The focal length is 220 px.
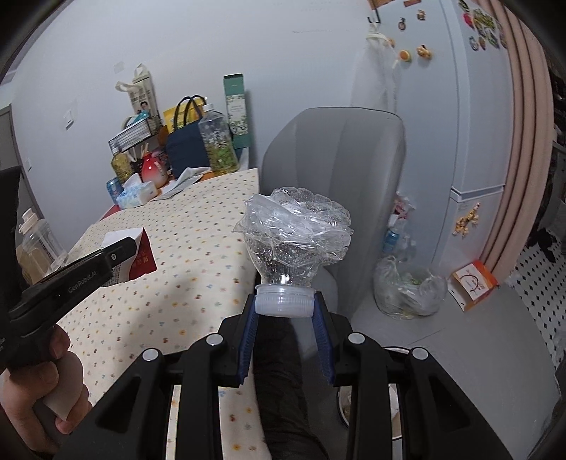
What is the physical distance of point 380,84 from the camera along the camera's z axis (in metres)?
0.783

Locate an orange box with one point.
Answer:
(474, 280)

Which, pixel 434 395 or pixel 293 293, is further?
pixel 293 293

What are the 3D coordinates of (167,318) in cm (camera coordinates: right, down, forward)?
(-14.9, 9.8, 24.1)

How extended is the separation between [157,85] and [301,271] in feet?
3.804

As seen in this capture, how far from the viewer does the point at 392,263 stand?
862 mm

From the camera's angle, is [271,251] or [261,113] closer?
[271,251]

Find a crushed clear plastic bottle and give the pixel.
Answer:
[295, 241]

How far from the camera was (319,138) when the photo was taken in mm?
543

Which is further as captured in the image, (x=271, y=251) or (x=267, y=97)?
(x=267, y=97)

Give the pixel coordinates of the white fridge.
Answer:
[471, 124]

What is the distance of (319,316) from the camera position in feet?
0.322

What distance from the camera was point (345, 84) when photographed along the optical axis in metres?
0.817

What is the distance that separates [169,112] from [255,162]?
498 mm

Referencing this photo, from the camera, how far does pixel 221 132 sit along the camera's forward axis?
56.3 centimetres

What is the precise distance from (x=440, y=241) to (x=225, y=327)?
1.014 meters

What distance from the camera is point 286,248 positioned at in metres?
0.123

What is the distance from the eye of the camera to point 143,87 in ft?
2.107

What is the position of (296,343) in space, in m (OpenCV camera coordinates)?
(0.029, 0.216, 0.429)

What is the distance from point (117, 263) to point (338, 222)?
0.179m
